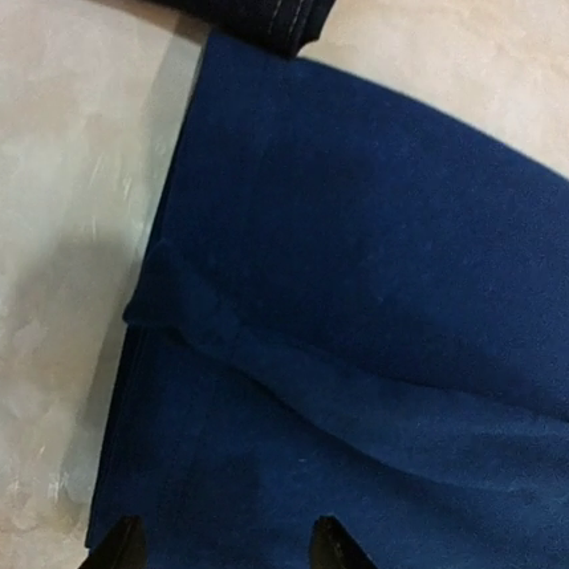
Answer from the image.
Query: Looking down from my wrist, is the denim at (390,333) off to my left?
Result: no
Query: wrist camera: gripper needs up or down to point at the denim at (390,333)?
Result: up
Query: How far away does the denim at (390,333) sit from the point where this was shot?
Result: about 147 mm
